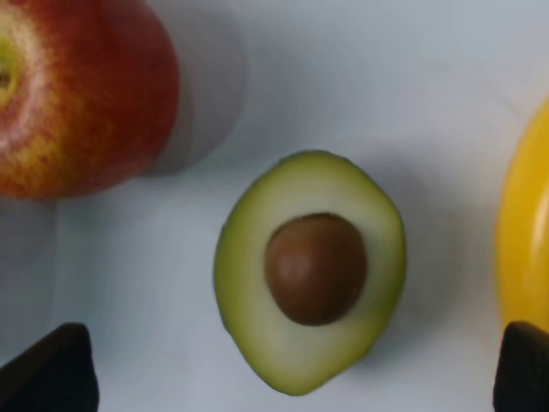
Prompt: Is the avocado seen at [313, 275] more distant from the camera than 7 cm? Format: JSON
Response: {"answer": true}

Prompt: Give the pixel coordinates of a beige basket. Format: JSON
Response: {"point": null}

